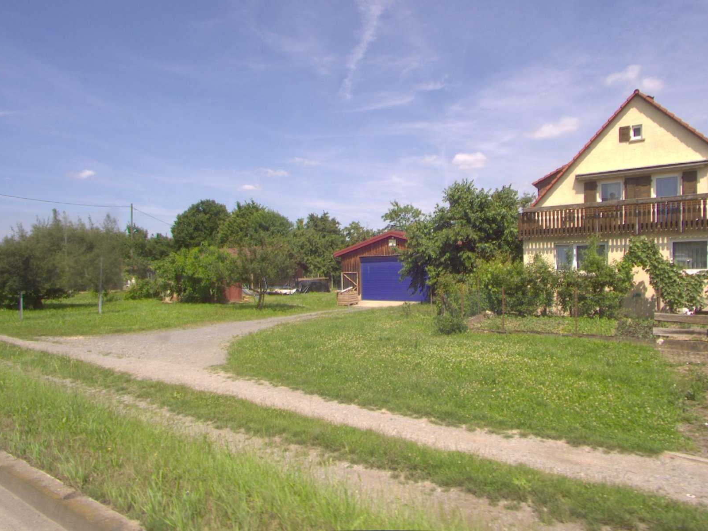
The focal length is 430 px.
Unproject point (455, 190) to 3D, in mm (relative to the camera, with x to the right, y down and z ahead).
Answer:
(6062, -4240, 25438)

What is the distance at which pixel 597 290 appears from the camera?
1619 cm

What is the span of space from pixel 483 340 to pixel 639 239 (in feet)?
31.8

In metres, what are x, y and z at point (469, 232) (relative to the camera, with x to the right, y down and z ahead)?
(6.08, -1.69, 22.57)

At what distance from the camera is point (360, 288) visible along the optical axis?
33.3 metres

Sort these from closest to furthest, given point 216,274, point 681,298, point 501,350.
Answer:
point 501,350 → point 681,298 → point 216,274

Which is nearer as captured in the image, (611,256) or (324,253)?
(611,256)

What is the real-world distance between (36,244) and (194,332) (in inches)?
349

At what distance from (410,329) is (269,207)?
49259 millimetres

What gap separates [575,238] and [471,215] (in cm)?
608

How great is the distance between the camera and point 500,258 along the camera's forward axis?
21.8 meters

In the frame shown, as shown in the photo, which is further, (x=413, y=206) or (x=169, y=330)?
(x=413, y=206)

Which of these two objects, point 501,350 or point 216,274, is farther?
point 216,274

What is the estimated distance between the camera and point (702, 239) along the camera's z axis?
1543 centimetres

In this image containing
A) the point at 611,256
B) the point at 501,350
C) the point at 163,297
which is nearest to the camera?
the point at 501,350

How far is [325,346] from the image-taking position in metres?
10.8

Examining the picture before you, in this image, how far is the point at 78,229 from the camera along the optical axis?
20.4 meters

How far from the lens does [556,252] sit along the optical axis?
1830 cm

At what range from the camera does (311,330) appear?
44.0 ft

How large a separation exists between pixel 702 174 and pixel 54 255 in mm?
27336

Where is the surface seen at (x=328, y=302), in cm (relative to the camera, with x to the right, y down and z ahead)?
(-183, 254, 3129)

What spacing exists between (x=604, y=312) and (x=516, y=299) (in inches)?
129

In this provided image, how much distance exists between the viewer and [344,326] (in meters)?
14.4
